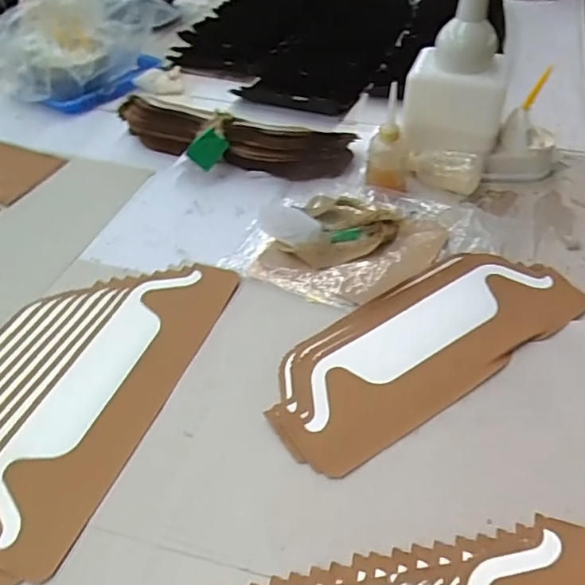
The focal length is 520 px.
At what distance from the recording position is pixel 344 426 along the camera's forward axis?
563mm

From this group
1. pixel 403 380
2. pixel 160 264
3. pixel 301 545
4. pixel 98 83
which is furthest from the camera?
pixel 98 83

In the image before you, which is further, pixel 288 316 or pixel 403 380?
pixel 288 316

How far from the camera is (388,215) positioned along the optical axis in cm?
76.7

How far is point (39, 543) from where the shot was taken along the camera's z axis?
1.639ft

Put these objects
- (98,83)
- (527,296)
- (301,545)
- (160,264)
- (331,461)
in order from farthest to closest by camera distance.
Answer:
(98,83)
(160,264)
(527,296)
(331,461)
(301,545)

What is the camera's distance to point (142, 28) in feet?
4.171

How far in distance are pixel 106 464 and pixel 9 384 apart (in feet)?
0.611

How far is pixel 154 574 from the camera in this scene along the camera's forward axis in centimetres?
47.4

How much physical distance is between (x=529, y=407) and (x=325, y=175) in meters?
0.516

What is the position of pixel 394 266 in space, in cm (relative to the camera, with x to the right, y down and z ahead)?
(13.9, -3.6, 71.3)

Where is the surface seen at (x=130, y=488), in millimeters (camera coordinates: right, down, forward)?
(-166, 201, 541)

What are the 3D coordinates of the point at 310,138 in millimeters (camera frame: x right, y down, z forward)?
(29, -252, 856)

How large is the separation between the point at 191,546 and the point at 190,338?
0.262 metres

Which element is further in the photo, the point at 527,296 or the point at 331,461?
the point at 527,296

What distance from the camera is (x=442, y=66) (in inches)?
32.50

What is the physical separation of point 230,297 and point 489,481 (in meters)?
0.395

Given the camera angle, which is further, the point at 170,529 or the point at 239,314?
the point at 239,314

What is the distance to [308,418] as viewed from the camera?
1.867ft

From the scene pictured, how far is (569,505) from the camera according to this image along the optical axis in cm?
48.0

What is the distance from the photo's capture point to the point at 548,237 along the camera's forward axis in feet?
2.465

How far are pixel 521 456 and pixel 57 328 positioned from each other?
583mm

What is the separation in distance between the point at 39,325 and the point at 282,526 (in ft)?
1.402
